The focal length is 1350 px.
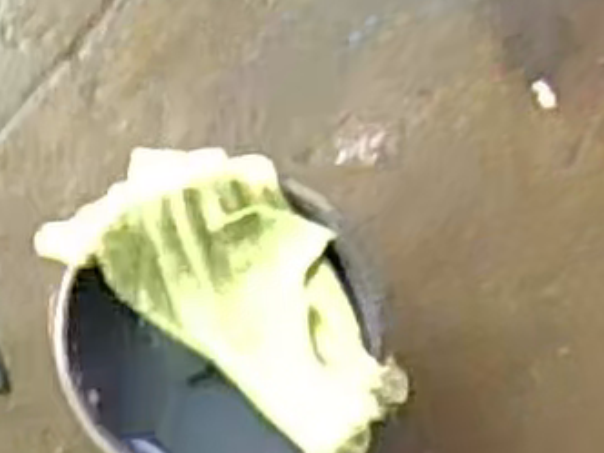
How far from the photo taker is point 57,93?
1.195 meters

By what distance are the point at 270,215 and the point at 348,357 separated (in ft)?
0.377

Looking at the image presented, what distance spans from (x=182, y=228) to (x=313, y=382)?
0.142 meters

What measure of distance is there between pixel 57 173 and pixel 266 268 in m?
0.287

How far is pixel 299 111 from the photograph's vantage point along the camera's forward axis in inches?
47.75

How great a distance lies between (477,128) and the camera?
3.972 feet

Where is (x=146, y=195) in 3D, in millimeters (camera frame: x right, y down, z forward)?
(-110, -22, 944)

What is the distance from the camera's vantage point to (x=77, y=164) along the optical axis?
1.188 m

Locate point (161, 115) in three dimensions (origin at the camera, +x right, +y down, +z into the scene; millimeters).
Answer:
(-126, -100, 1201)

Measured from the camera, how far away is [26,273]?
3.830 ft

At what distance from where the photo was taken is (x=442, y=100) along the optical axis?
3.984 feet

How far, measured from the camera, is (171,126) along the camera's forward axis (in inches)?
47.27

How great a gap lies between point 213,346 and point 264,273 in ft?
0.211

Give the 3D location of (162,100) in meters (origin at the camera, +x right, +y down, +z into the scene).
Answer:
(-0.125, -0.113, 1.201)

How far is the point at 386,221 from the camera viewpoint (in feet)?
3.898

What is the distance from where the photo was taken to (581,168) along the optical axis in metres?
1.233

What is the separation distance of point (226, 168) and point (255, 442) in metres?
0.199
